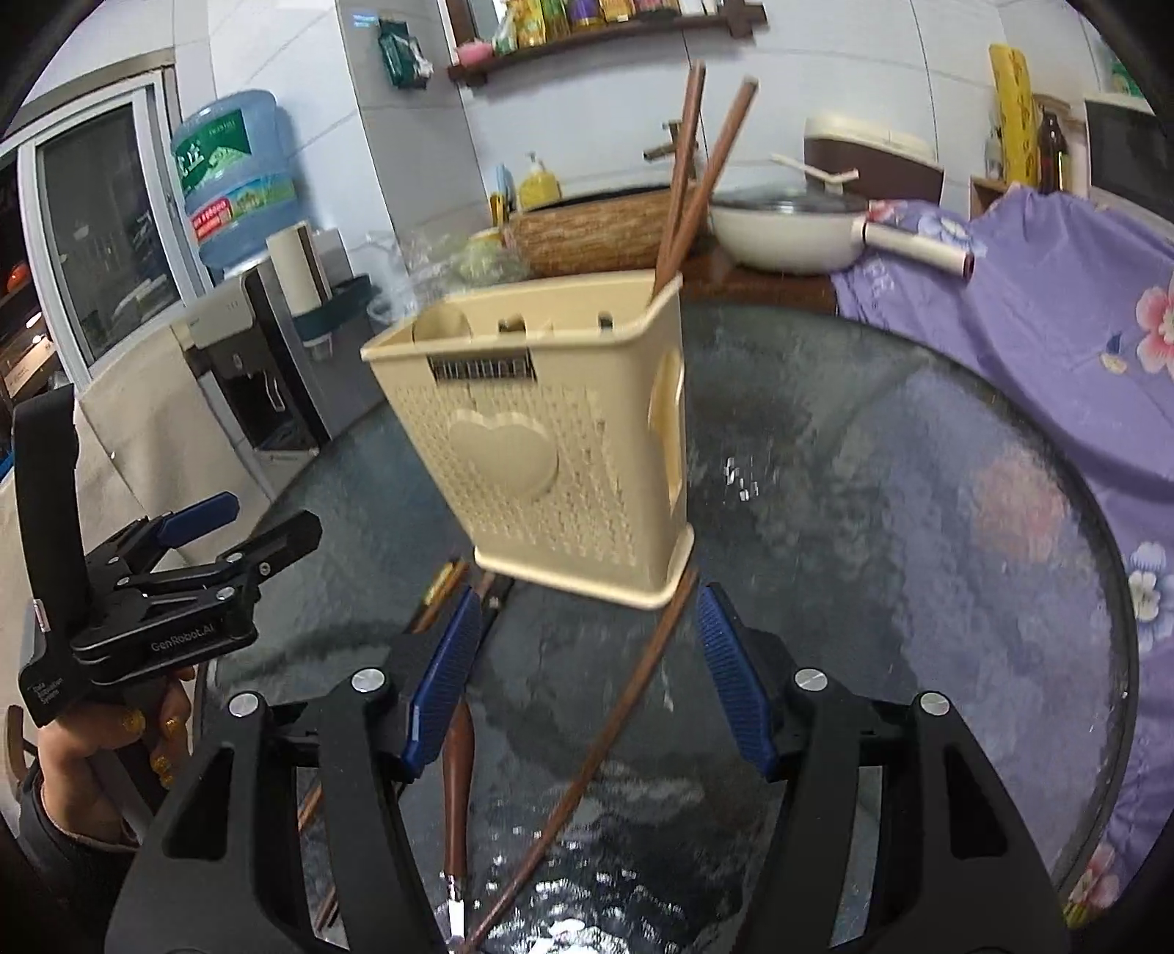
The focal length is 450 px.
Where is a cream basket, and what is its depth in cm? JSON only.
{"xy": [540, 398], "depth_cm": 16.7}
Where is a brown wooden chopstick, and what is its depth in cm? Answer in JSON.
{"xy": [670, 617], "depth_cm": 22.3}
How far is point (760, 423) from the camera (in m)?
0.345
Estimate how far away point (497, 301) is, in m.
0.226
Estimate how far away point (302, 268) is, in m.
0.638
